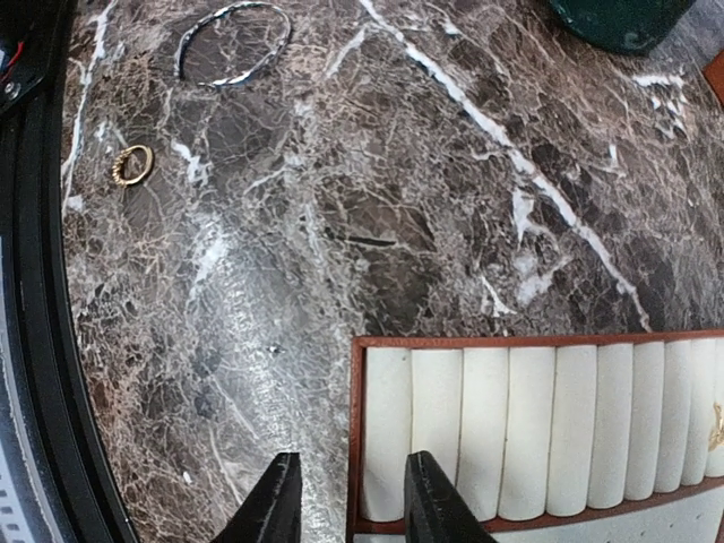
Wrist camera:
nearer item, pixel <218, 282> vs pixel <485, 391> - Pixel <485, 391>.
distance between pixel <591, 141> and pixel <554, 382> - 10.4cm.
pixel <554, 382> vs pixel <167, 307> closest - Pixel <554, 382>.
